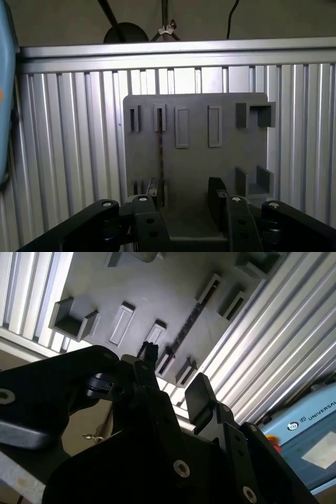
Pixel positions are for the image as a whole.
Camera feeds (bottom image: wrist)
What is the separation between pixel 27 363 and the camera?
0.316m

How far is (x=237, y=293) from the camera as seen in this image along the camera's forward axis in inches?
10.08

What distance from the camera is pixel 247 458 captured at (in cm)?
8.2

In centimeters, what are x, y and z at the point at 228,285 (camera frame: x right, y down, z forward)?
(7.5, -11.2, 25.2)

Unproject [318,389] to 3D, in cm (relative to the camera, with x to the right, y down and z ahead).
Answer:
(22.3, 1.7, 30.3)

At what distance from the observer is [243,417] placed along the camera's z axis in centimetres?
36.4

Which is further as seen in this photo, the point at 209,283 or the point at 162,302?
the point at 162,302

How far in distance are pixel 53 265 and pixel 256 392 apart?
33.9cm

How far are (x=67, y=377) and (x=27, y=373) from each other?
1.3 cm

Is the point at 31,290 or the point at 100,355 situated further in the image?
the point at 31,290

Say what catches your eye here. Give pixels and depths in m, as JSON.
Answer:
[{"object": "grey fixture plate", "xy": [157, 294], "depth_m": 0.257}, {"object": "ribbed bench", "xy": [273, 341], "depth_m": 0.295}, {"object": "blue pendant", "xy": [307, 433], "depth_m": 0.336}]

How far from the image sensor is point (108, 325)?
276 millimetres

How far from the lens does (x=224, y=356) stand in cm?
30.6

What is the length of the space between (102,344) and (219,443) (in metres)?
0.241

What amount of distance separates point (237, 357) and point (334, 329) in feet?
0.447

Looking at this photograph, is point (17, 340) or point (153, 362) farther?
point (17, 340)

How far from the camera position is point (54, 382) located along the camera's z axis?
0.076m

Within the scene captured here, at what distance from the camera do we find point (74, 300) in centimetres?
26.3
